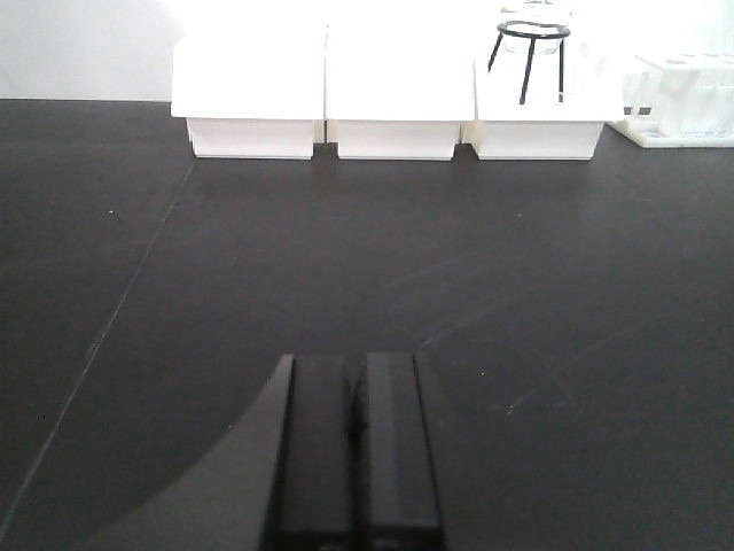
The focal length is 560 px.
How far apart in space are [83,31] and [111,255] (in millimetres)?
431

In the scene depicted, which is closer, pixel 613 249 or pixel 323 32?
pixel 613 249

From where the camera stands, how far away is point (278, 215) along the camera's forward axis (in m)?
0.508

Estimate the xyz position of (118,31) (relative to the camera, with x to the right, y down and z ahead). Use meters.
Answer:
(-0.299, -0.279, 0.731)

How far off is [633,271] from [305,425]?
418mm

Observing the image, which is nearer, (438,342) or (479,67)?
(438,342)

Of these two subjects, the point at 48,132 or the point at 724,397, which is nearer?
the point at 724,397

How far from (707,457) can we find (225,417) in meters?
0.251

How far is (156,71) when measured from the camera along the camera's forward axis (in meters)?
0.760

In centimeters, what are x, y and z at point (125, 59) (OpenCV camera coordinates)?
(-29.7, -25.0, 74.9)

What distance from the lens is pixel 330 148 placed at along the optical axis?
65.2 centimetres

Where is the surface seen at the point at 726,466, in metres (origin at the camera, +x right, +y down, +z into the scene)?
(0.189, 0.109, 0.286)

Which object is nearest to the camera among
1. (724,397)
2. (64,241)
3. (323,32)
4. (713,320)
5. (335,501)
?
(335,501)

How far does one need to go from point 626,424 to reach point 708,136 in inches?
20.66

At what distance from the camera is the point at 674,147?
2.223ft

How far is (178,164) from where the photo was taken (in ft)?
1.968

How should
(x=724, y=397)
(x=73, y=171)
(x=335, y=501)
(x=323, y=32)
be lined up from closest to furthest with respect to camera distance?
(x=335, y=501), (x=724, y=397), (x=73, y=171), (x=323, y=32)

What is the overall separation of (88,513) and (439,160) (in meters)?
0.484

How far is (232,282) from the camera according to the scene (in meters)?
0.415

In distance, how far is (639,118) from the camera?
2.360ft

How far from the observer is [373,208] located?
0.527 m

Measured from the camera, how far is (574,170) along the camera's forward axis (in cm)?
61.3

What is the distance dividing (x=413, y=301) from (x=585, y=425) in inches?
5.43
